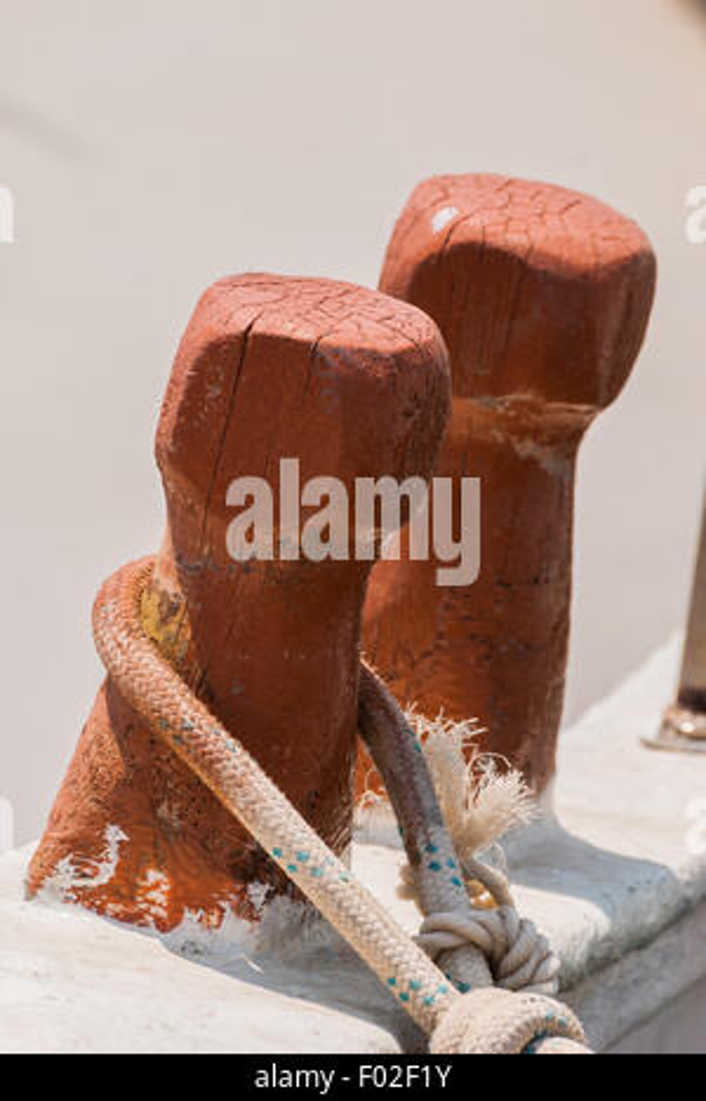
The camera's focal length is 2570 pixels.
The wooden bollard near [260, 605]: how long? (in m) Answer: About 0.231 m.
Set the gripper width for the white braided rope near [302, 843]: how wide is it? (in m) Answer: About 0.016 m.
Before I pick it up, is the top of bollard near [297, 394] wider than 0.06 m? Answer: Yes.
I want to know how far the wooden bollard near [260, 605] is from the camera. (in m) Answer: About 0.891 m.
